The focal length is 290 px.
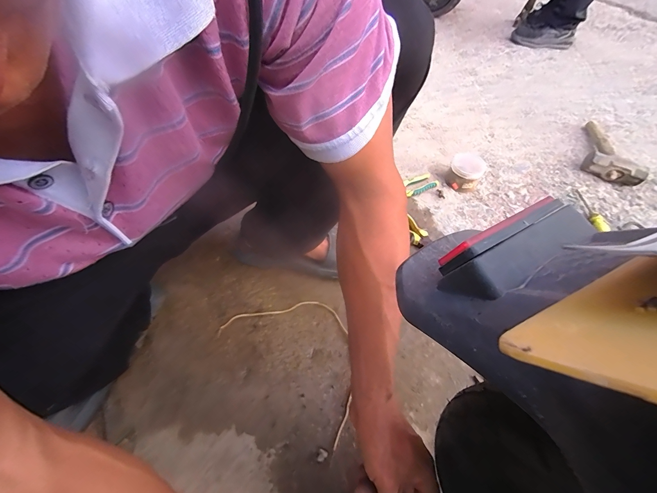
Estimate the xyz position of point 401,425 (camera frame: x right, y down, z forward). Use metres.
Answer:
(0.076, 0.188, 0.306)

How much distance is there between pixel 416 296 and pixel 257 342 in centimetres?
40.6

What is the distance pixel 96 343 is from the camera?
38.1cm

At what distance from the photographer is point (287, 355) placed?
51.4 centimetres

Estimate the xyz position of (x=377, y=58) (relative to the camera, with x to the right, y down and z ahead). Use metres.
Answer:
(0.039, -0.150, 0.233)

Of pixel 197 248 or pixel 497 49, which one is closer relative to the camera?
pixel 197 248

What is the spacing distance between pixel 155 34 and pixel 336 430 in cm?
50.6

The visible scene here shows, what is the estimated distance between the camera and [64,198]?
195 mm

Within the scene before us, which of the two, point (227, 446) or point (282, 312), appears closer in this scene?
point (227, 446)

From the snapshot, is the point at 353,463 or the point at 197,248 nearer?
the point at 353,463

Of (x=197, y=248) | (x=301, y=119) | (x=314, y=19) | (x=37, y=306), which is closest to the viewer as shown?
(x=314, y=19)

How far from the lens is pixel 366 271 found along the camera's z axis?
0.326 metres

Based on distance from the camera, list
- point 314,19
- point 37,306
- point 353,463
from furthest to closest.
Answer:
point 353,463
point 37,306
point 314,19

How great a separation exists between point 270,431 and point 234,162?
0.435 meters

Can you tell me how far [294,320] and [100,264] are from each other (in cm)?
31.3

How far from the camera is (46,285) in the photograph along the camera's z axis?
1.167 ft

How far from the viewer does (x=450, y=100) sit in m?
1.110

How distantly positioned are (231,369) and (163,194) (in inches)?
14.19

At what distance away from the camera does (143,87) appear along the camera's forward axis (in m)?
0.182

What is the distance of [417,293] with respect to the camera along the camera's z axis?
19.7 centimetres

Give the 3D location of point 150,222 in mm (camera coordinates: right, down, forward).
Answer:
(-157, -21, 258)

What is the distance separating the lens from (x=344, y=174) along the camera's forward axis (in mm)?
311

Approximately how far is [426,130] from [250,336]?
0.845 metres
